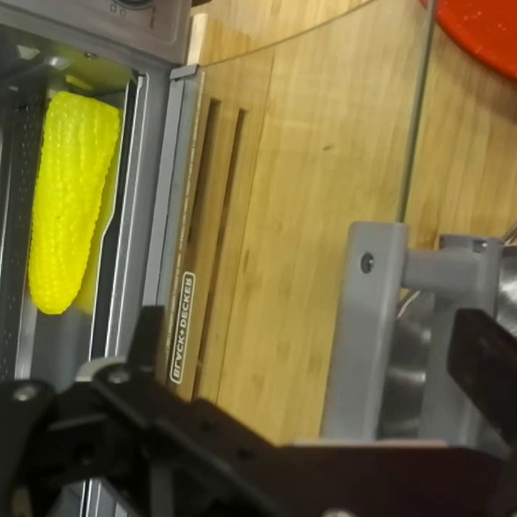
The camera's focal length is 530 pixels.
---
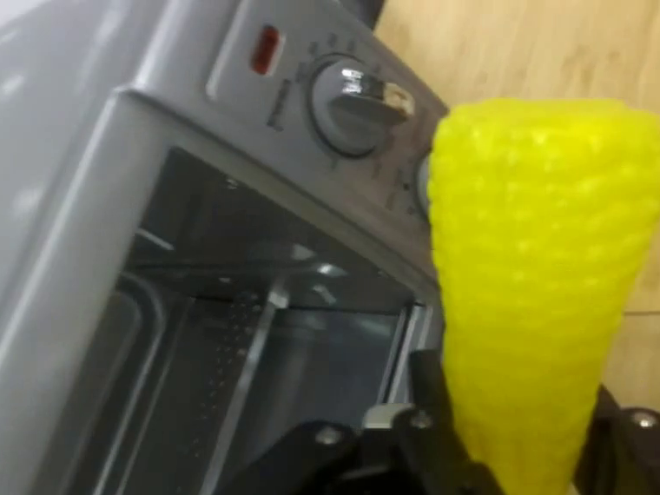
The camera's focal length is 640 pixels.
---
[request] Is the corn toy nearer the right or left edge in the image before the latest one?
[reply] left
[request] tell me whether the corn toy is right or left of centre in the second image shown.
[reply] right
